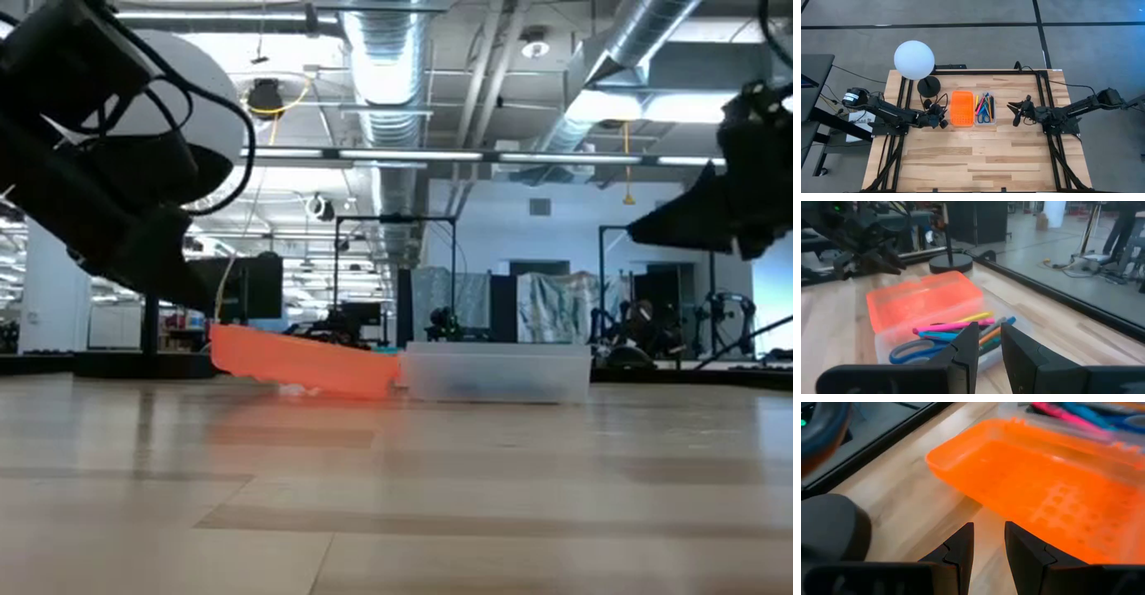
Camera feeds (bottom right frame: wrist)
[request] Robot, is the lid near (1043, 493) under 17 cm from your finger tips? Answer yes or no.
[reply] yes
